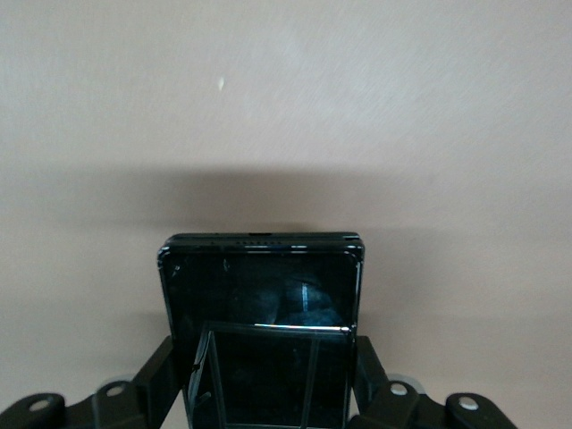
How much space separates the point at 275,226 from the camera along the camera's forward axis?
0.172m

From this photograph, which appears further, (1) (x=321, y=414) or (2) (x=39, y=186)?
(2) (x=39, y=186)

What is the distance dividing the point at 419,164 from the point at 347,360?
9.5 cm

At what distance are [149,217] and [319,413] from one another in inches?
4.67

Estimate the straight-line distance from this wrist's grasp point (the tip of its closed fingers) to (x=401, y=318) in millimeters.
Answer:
73

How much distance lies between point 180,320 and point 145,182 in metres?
0.071

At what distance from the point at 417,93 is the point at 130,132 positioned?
134mm

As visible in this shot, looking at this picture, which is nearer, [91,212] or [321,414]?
[321,414]

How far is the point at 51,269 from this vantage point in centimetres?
17.6

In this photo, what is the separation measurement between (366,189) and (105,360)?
6.57 inches

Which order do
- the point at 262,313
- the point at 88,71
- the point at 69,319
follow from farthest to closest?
1. the point at 69,319
2. the point at 88,71
3. the point at 262,313

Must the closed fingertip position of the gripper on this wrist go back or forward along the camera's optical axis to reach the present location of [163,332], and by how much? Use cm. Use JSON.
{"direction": "forward", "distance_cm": 1.9}

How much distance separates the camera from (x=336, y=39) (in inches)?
5.97

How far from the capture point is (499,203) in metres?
0.169

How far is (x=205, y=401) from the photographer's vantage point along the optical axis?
14.3 cm

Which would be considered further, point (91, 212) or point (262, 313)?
point (91, 212)

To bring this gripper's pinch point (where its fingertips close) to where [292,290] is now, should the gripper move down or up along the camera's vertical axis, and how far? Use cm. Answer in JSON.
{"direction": "up", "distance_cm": 3.5}

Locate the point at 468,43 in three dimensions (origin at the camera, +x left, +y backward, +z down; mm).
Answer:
(-79, -152, -77)

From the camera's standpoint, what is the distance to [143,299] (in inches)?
7.08

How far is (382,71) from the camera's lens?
0.155 metres

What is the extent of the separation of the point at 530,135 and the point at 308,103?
10.5 cm

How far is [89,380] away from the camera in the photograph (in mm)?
190

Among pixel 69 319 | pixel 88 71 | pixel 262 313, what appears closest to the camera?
pixel 262 313

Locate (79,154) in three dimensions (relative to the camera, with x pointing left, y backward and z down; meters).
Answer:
(0.100, -0.164, -0.031)

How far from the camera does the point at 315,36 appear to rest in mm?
151

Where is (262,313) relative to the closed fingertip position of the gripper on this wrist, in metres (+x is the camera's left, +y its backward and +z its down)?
(0.000, 0.032, -0.026)

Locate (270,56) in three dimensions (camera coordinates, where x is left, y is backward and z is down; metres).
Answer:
(0.008, -0.154, -0.072)
